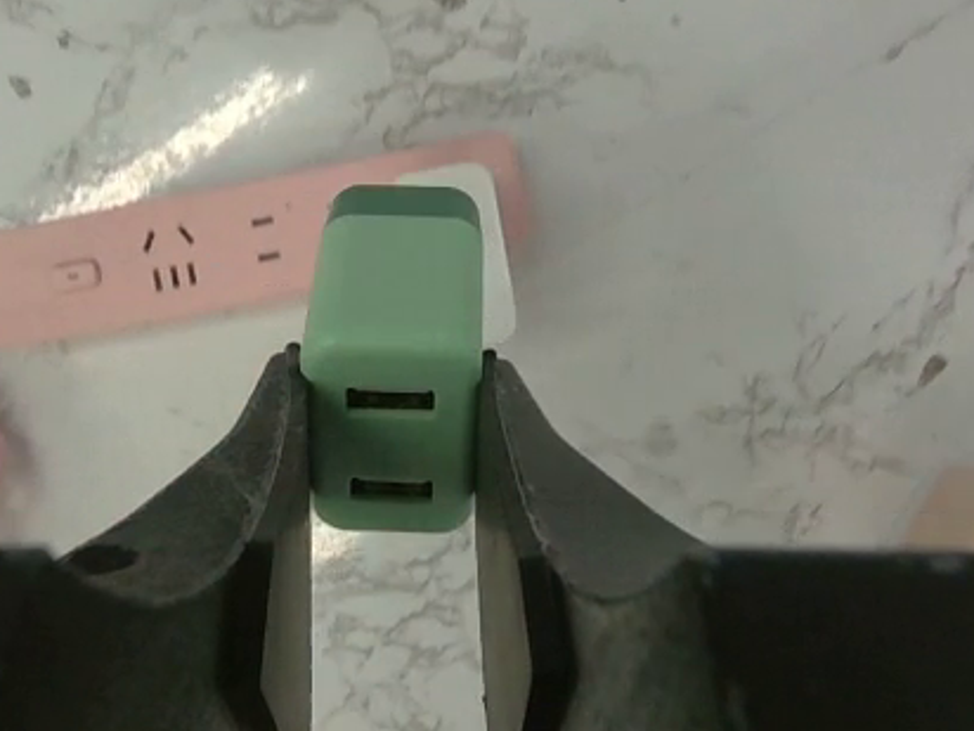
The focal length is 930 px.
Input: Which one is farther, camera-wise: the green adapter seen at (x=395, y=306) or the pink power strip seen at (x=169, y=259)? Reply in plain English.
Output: Probably the pink power strip.
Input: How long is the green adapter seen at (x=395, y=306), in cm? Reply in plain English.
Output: Around 5.8 centimetres long.
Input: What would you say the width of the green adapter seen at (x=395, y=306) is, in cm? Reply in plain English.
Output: I'd put it at 2.6 centimetres.
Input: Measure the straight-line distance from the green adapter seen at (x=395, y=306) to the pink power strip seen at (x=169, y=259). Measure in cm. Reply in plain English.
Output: I get 21.1 centimetres.
